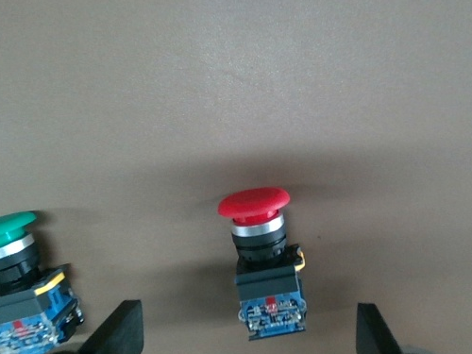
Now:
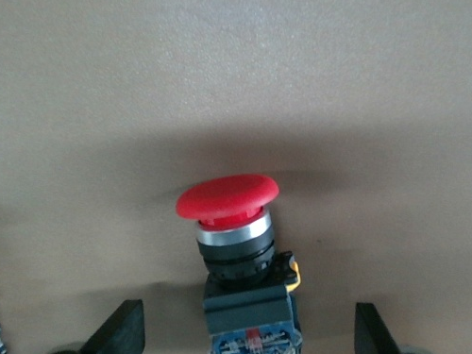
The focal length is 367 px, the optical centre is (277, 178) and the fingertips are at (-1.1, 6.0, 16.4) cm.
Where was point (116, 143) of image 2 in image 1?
[172, 164]
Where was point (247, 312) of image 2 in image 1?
[267, 285]
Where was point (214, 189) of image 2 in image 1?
[244, 197]
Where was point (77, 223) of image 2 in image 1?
[141, 222]
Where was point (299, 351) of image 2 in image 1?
[304, 315]
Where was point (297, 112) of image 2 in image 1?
[303, 142]
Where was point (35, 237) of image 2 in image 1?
[109, 233]
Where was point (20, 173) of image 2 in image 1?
[100, 186]
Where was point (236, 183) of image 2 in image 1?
[260, 193]
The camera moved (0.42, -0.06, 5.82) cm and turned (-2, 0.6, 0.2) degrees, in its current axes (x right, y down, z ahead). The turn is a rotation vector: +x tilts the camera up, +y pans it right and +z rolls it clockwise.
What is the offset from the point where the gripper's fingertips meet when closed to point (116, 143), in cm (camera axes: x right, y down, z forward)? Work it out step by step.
In image 1: (172, 164)
Lens distortion: small
Corrected for the turn = (172, 164) rotated by (2, -0.6, -0.2) degrees = (168, 151)
Disparity in x = 168 - 116 = 52 px
Pixels from centre = 168 - 277 = -109 px
Depth = (focal length · move right - pixels from centre · move ahead) / disparity = (367 · 0.42 - (-109) · 5.82) / 52 = (154.14 - (-634.38)) / 52 = 788.52 / 52 = 15.2 cm
Right of the camera = (x - centre x) · depth / focal length = (116 - 277) · 15.2 / 367 = -6.7 cm
Down from the camera = (y - centre y) · depth / focal length = (143 - 178) · 15.2 / 367 = -1.4 cm
Offset = (right, down, depth) - fingertips = (-6.7, -1.4, 15.2) - (-1.1, 6.0, 16.4) = (-5.6, -7.4, -1.2) cm
If I closed now, would that point be between the fingertips? no
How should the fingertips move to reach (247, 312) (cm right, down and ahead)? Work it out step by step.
In image 1: (267, 285)
Lens distortion: small
Corrected for the turn = (267, 285) rotated by (2, -0.6, -0.2) degrees = (264, 271)
Disparity in y = 271 - 312 = -41 px
Pixels from centre = 271 - 178 = 93 px
Depth = (focal length · move down - pixels from centre · move ahead) / disparity = (367 · (-0.06) - 93 · 5.82) / (-41) = (-22.02 - 541.26) / (-41) = -563.28 / (-41) = 13.7 cm
Right of the camera = (x - centre x) · depth / focal length = (247 - 277) · 13.7 / 367 = -1.1 cm
Down from the camera = (y - centre y) · depth / focal length = (312 - 178) · 13.7 / 367 = 5.0 cm
Offset = (right, down, depth) - fingertips = (-1.1, 5.0, 13.7) - (-1.1, 6.0, 16.4) = (0.0, -1.0, -2.7) cm
If I closed now, would that point be between the fingertips? maybe
